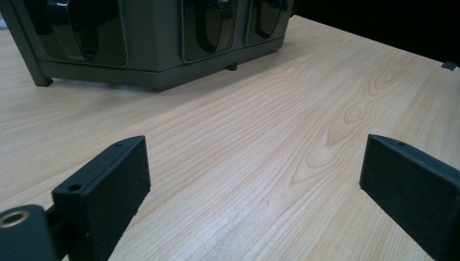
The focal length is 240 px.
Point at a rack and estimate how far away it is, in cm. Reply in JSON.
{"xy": [151, 65], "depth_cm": 25.2}
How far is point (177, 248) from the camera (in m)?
0.147
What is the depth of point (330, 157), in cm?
22.9
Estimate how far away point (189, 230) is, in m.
0.157
